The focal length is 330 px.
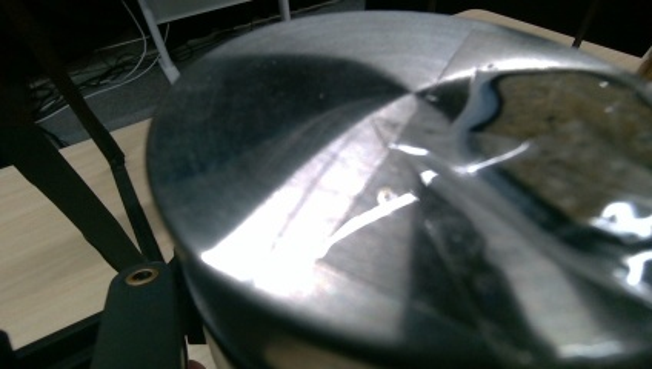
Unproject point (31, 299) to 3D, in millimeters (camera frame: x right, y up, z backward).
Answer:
(-229, -89, -258)

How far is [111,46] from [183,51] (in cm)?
38.5

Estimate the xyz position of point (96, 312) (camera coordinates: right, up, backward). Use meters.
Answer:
(-0.169, -0.094, -0.244)

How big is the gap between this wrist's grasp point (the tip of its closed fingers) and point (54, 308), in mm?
269

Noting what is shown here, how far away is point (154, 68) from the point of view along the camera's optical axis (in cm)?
190.8

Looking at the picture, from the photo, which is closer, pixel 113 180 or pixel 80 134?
pixel 113 180

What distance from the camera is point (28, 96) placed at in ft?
5.763

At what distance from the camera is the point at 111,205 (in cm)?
32.6

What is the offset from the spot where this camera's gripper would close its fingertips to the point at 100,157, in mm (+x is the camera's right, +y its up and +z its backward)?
(-270, 39, -269)

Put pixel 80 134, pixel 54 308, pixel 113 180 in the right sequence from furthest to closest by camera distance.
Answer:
1. pixel 80 134
2. pixel 113 180
3. pixel 54 308

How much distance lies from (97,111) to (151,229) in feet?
5.556

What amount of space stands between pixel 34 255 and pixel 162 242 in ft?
0.363

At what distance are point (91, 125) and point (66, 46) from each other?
1.979 m

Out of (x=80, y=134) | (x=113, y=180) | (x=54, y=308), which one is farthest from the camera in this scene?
(x=80, y=134)

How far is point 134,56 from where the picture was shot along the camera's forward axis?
1971 mm

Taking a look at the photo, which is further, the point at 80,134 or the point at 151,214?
the point at 80,134

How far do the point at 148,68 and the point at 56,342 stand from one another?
79.62 inches

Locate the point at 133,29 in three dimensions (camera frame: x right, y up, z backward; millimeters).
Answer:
(-1111, 891, -1904)

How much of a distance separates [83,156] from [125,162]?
0.058 metres

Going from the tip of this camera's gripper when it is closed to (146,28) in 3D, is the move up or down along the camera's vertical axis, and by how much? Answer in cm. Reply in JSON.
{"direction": "up", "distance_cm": 90.0}

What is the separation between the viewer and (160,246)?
286mm

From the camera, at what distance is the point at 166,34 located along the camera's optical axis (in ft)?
6.142

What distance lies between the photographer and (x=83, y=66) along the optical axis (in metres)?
1.881

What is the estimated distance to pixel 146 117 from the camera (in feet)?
5.158

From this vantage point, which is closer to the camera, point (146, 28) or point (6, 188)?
point (6, 188)

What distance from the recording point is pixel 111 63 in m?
1.937
